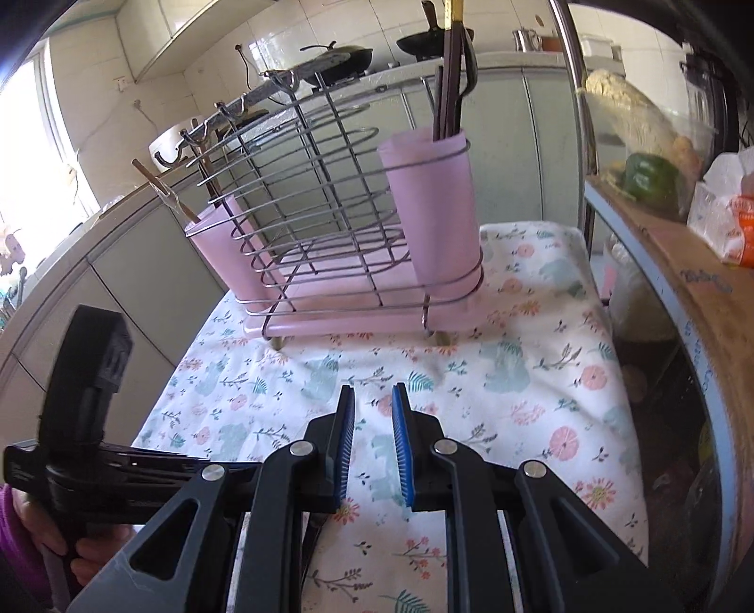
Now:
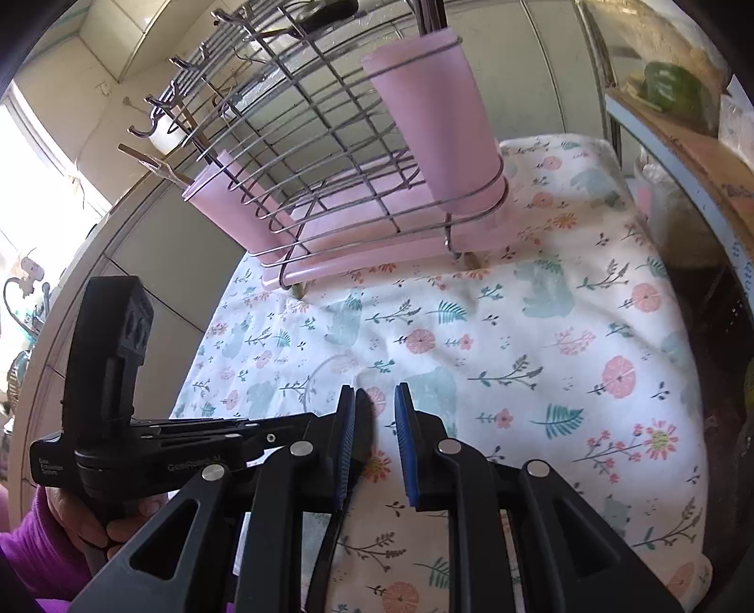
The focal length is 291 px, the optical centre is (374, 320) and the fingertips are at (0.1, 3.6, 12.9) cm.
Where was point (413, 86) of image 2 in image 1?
[419, 183]
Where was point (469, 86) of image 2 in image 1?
[467, 189]
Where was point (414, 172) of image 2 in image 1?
[404, 254]
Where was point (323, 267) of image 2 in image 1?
[306, 325]
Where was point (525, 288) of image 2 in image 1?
[487, 366]
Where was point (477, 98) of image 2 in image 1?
[471, 196]
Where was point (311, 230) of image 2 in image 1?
[299, 290]
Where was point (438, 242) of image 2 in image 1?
[414, 319]
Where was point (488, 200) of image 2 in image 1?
[464, 288]
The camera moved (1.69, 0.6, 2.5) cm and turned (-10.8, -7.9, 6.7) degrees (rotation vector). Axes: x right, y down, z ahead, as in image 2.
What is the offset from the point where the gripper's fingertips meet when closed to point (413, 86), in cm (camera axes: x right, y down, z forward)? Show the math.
Match in image 1: (419, 183)
Lens distortion: too large to triangulate
Depth by eye ≈ 11.2 cm
Right of the camera ≈ 2.0 cm
Down from the camera ≈ -12.0 cm
From the fingertips = (right, down, depth) − fingertips = (2.0, -12.0, 11.2) − (0.1, 3.6, 12.9) = (1.9, -15.6, -1.7) cm
Between the fingers? no
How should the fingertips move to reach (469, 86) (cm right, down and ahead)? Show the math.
Match in image 1: (467, 189)
Lens distortion: too large to triangulate
Depth by eye ≈ 11.4 cm
Right of the camera ≈ 5.2 cm
Down from the camera ≈ -12.8 cm
From the fingertips = (right, down, depth) − fingertips = (5.2, -12.8, 11.4) − (0.1, 3.6, 12.9) = (5.1, -16.4, -1.5) cm
Between the fingers? no
